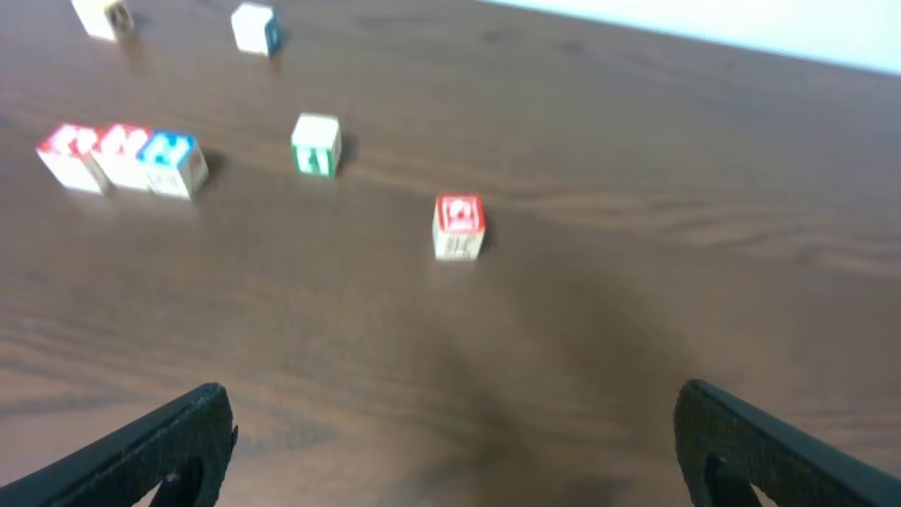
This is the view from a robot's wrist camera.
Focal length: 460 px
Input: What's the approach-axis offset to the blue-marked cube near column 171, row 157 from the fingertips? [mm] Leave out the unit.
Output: 230
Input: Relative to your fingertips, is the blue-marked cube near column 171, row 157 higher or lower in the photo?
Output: higher
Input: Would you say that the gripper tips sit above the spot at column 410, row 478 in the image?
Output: yes
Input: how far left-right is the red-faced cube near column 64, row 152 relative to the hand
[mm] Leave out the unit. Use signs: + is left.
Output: 252
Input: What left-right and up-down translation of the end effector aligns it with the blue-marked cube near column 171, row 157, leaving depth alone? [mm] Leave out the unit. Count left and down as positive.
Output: (186, -2)
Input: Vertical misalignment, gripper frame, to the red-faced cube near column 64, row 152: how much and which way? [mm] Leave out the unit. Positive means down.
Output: -7
